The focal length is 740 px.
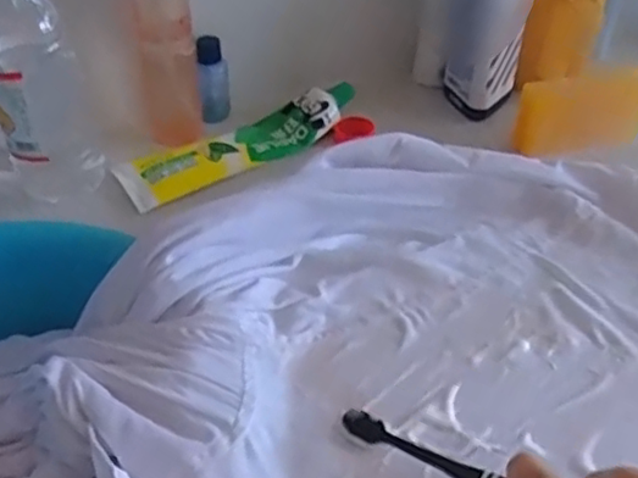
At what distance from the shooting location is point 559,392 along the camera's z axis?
1.395 ft

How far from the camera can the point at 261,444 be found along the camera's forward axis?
0.388 m

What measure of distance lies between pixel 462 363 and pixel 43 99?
358 mm

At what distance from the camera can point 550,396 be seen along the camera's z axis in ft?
1.387

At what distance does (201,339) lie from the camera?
424 mm

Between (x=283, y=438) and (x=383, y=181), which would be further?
(x=383, y=181)

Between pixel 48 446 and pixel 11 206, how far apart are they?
8.44 inches

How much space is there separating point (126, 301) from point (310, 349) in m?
0.121

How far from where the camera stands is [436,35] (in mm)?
663

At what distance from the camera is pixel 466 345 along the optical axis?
1.477 ft

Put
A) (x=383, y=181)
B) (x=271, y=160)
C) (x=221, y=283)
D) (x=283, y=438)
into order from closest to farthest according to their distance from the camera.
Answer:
(x=283, y=438)
(x=221, y=283)
(x=383, y=181)
(x=271, y=160)

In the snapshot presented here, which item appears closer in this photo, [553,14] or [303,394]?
[303,394]

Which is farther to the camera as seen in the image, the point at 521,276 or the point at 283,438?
the point at 521,276

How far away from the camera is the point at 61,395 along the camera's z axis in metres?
0.406

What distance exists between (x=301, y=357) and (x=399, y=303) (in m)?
0.077

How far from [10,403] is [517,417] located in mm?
304

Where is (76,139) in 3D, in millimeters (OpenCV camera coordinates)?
(-192, -78, 579)

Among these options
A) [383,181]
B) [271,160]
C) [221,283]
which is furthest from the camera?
[271,160]

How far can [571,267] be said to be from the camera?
49.7 centimetres

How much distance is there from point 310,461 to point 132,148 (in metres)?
0.322

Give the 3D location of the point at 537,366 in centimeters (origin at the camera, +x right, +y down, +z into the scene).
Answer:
(12.8, 7.5, 44.0)

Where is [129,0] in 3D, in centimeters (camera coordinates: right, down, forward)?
(-13.9, -17.5, 54.0)

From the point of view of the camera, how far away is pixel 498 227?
0.532 meters
